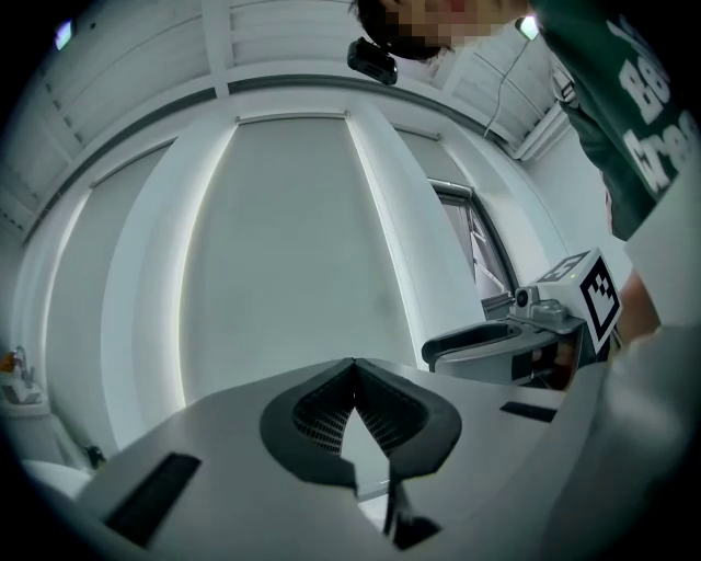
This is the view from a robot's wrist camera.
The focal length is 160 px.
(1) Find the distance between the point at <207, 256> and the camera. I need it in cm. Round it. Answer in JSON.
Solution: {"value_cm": 46}
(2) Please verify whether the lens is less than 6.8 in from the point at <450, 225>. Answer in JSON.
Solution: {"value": false}
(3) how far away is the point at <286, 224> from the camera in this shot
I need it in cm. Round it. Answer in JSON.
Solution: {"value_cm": 55}
